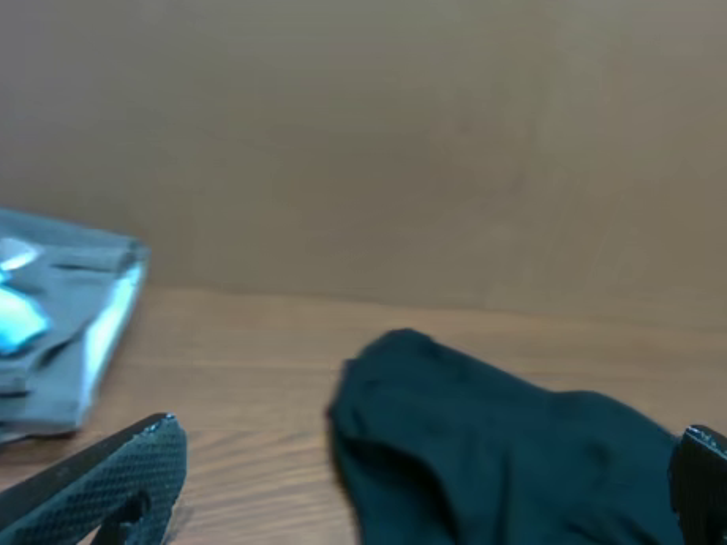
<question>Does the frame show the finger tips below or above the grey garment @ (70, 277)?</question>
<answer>below</answer>
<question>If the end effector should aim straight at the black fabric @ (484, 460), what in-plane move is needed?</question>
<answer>39 millimetres to the right / 234 millimetres down</answer>
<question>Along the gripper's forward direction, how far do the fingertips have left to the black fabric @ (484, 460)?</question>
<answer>212 millimetres</answer>
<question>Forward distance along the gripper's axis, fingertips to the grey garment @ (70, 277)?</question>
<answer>290 millimetres</answer>
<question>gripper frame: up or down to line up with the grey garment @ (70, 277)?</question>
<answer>down</answer>
